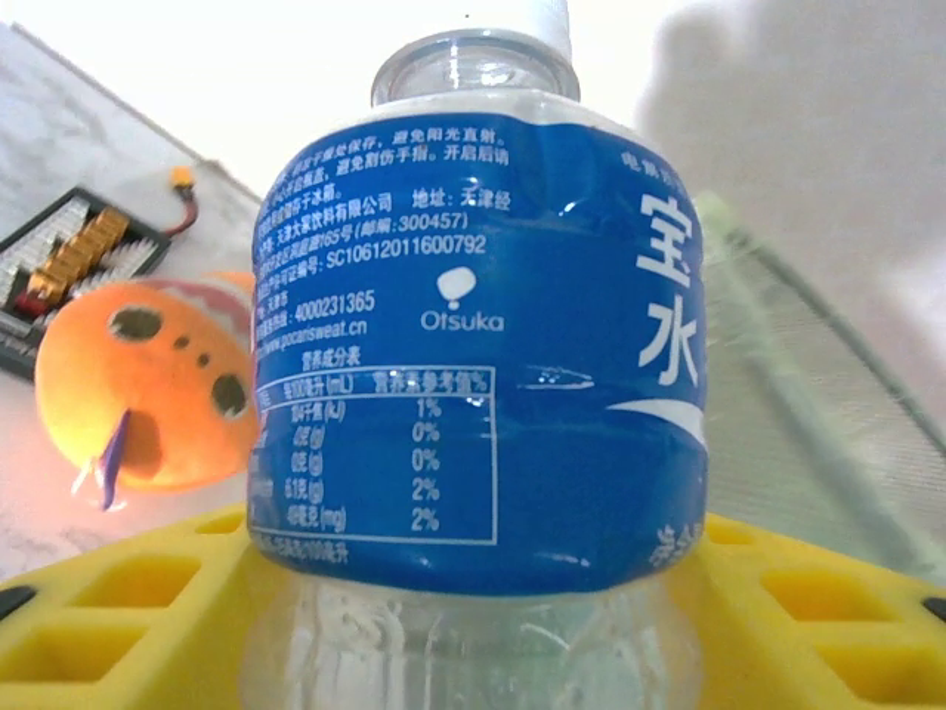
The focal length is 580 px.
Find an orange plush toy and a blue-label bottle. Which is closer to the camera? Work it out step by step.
Orange plush toy: pixel (141, 385), depth ~ 26.2 cm
Blue-label bottle: pixel (473, 372), depth ~ 6.3 cm
Depths: 6.3 < 26.2
Closer to the camera: blue-label bottle
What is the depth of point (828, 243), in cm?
48.9
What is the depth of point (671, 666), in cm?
7.4
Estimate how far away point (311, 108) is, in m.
0.480
